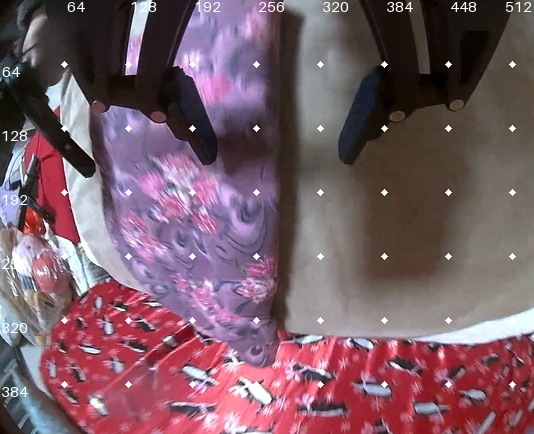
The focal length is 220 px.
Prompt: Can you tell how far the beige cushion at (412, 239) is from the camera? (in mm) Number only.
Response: 116

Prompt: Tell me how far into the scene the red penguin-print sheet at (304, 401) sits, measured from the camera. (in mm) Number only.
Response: 194

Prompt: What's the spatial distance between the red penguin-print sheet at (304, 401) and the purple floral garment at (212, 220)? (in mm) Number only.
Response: 239

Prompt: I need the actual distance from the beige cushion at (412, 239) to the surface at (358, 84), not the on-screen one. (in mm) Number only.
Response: 96

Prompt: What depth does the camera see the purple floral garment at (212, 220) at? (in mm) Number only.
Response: 133

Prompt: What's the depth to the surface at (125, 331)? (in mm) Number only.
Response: 287

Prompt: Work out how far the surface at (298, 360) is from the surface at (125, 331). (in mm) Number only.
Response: 292

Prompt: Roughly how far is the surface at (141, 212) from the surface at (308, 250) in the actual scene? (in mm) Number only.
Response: 137

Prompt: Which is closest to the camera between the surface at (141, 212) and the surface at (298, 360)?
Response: surface at (141, 212)

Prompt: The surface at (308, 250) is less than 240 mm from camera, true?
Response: yes

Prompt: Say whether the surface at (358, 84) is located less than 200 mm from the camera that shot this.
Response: yes

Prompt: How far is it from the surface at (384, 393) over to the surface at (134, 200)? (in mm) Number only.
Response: 346

